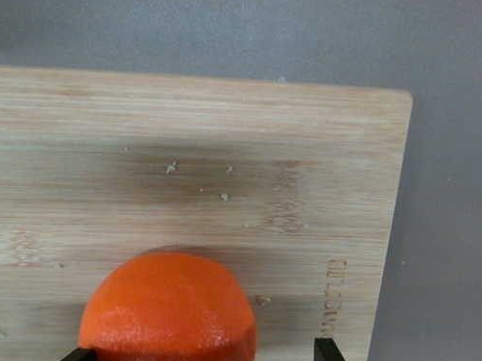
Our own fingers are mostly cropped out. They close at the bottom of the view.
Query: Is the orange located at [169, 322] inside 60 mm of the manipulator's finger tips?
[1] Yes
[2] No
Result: 1
